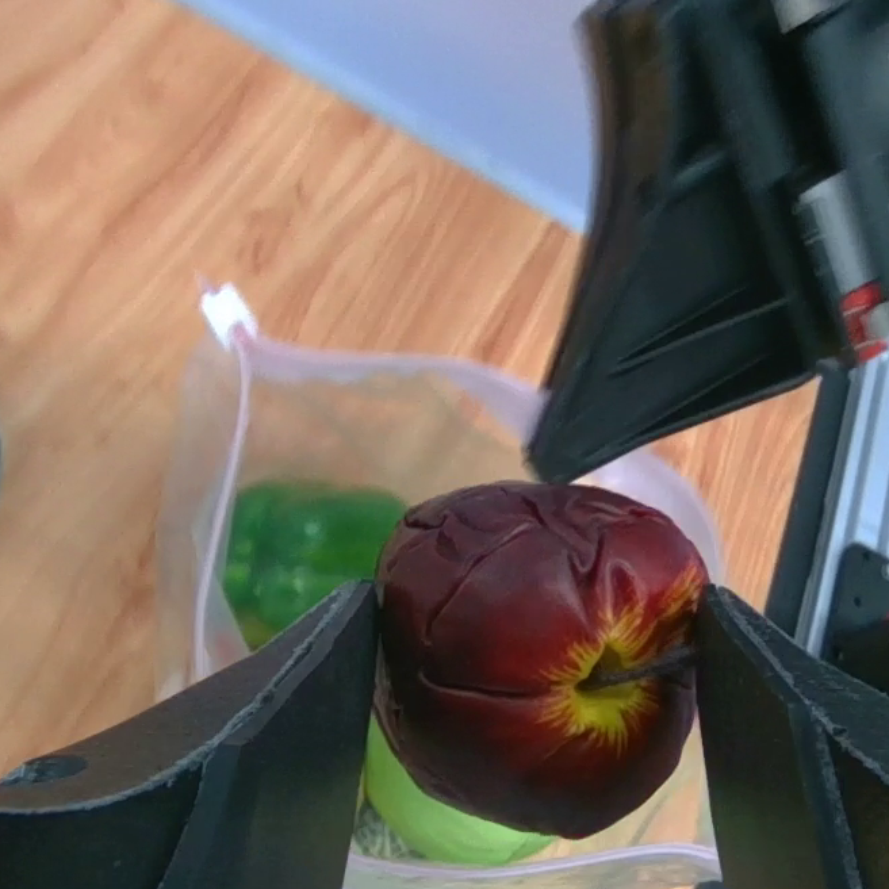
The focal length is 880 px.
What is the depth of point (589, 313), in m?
0.224
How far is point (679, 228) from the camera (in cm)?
20.9
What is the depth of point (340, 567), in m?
0.314
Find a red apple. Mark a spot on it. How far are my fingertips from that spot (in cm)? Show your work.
Where the fingertips would meet: pixel (537, 608), depth ≈ 14.9 cm
Red apple: pixel (544, 577), depth ≈ 12.9 cm
Forward = object depth - fingertip depth = 12.9 - 14.9 = -2.0 cm
Right of the fingertips ≈ 0.1 cm
Down from the fingertips ≈ -0.7 cm
Distance = √(forward² + right² + down²) = √((-2.0)² + 0.1² + (-0.7)²) = 2.1 cm
